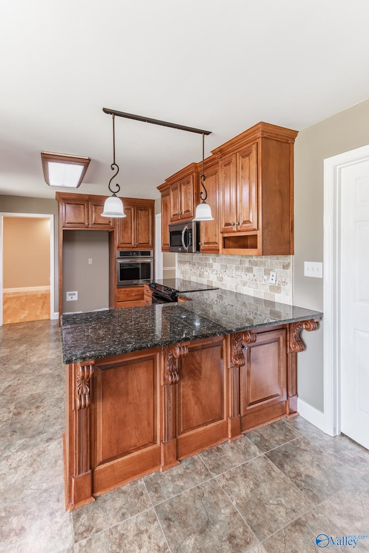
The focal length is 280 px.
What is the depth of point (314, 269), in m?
2.246
